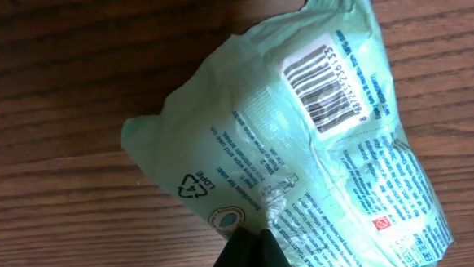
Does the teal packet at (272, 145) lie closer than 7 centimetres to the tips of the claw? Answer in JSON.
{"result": true}
